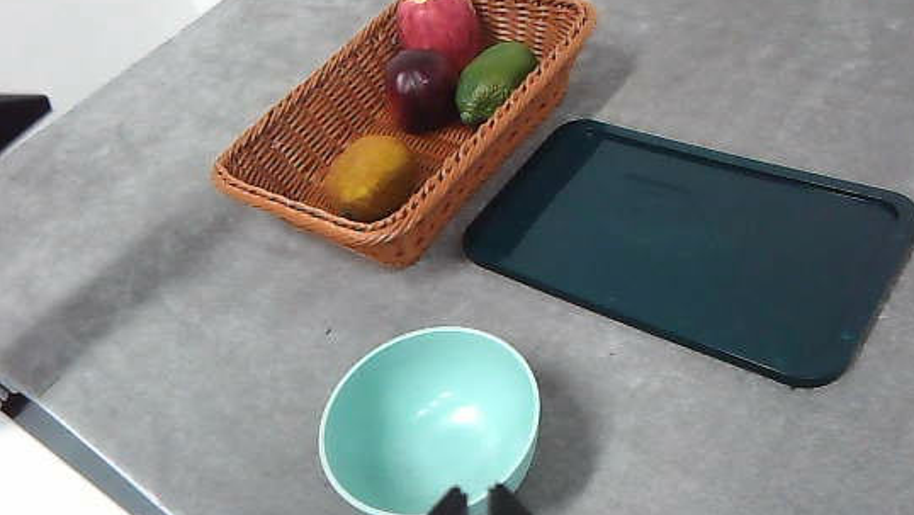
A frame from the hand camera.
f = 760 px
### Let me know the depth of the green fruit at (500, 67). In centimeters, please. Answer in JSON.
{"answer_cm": 58.7}

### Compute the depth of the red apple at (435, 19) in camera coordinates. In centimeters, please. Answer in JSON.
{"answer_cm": 62.4}

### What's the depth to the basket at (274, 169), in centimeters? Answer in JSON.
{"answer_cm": 61.1}

